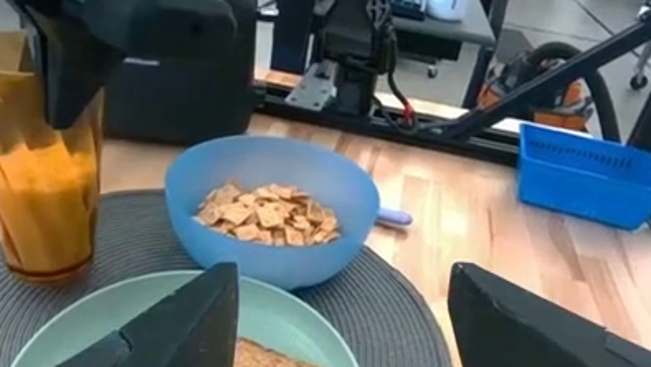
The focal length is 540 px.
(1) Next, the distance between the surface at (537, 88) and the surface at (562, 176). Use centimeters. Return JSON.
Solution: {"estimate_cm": 15.6}
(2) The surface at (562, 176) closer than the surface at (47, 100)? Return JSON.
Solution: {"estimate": false}
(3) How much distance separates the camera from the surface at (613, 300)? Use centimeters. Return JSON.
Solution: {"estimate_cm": 47.8}
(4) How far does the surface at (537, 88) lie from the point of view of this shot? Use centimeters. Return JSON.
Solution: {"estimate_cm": 68.5}
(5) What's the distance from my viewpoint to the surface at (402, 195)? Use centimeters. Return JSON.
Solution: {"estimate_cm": 58.6}
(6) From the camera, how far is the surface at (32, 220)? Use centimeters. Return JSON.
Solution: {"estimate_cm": 34.0}
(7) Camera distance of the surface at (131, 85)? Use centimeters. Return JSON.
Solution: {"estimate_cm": 55.9}
